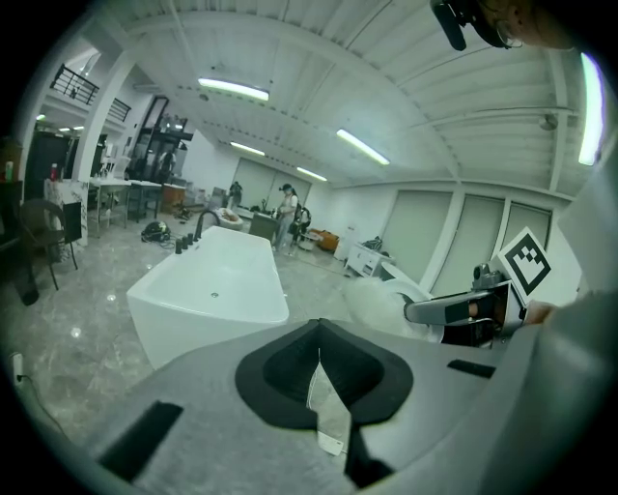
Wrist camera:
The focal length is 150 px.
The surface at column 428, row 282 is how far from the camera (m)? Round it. 2.4 meters.
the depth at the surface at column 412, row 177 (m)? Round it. 3.0 meters.
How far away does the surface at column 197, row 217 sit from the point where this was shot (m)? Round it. 3.7 meters.
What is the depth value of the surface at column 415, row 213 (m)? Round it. 3.0 meters.
